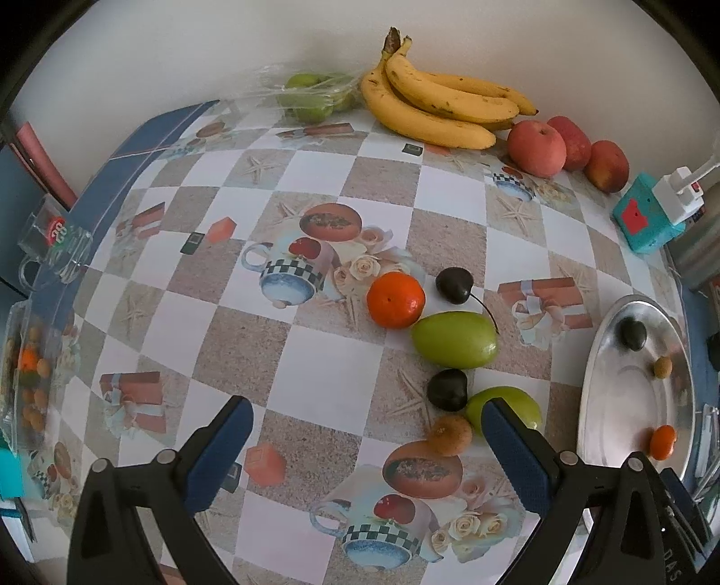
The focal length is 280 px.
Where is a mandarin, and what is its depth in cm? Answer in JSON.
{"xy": [395, 298], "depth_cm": 16.7}
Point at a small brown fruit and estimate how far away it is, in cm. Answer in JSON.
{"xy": [448, 433], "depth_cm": 14.5}
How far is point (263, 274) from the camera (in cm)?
20.6
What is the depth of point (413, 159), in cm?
24.8
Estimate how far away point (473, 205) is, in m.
0.226
